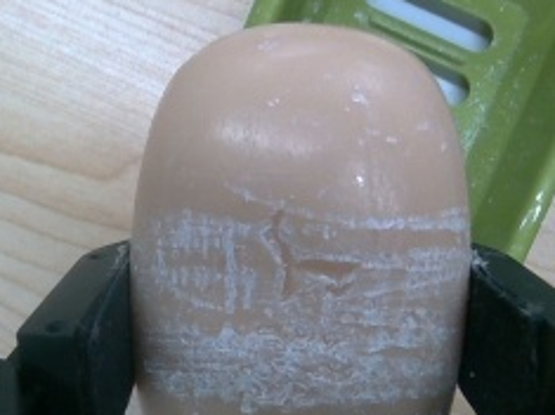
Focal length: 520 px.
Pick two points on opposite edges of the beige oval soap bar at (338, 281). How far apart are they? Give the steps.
True size ≈ 4.9 cm
Opposite edges: (133, 281), (466, 281)
Size in pixels = 466 - 133 = 333 px
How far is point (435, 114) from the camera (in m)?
0.072
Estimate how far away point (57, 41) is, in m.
0.164
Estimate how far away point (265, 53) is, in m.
0.070
